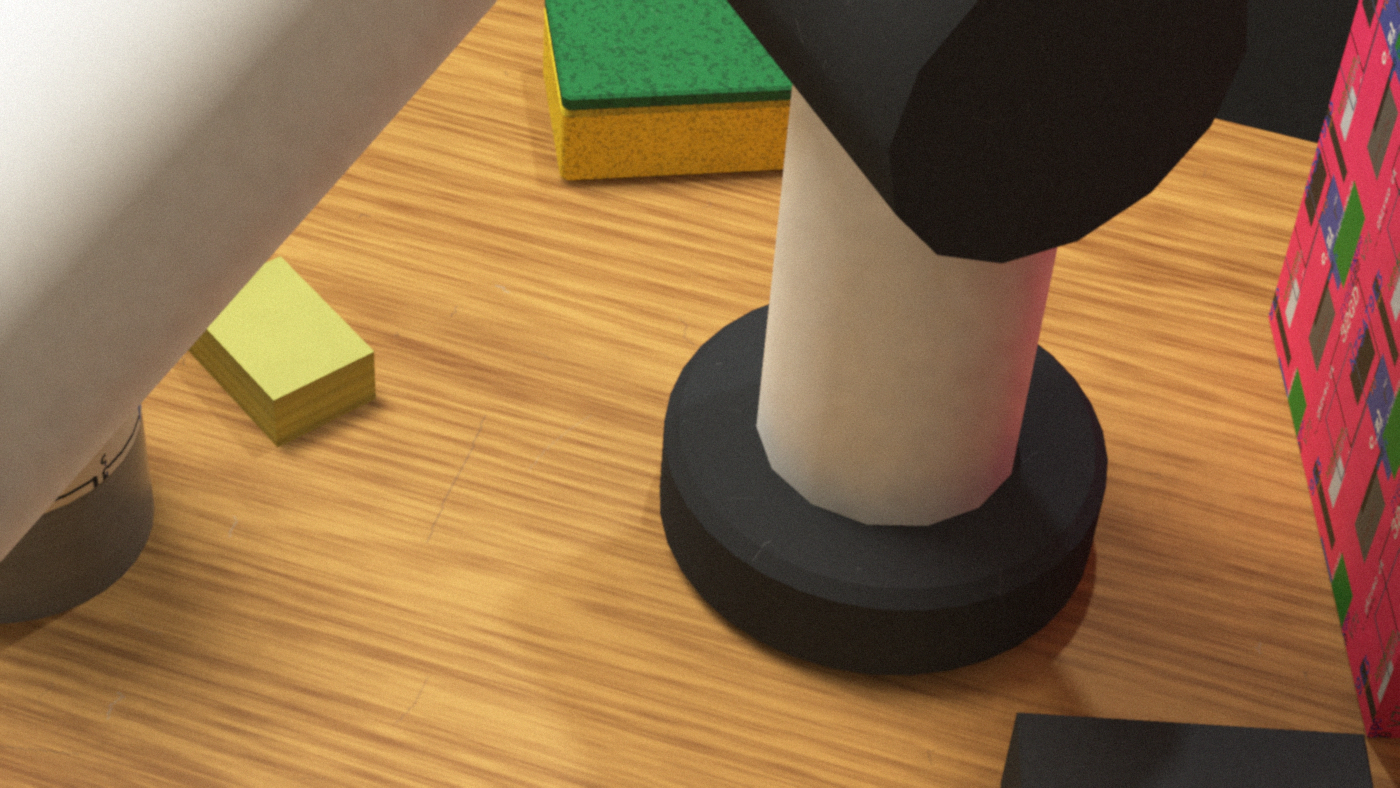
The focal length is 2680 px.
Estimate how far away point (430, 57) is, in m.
0.417
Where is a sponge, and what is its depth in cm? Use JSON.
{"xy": [660, 90], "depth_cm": 83.6}
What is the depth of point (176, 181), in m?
0.385
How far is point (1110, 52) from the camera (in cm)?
59.3
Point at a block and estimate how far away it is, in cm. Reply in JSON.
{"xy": [286, 355], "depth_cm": 76.7}
